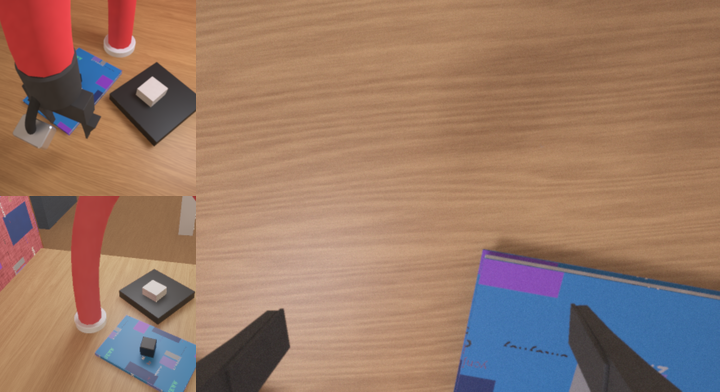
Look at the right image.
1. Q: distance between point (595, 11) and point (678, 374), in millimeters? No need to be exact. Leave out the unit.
159
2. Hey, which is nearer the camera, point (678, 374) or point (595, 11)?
point (595, 11)
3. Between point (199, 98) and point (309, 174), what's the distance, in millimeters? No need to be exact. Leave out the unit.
54
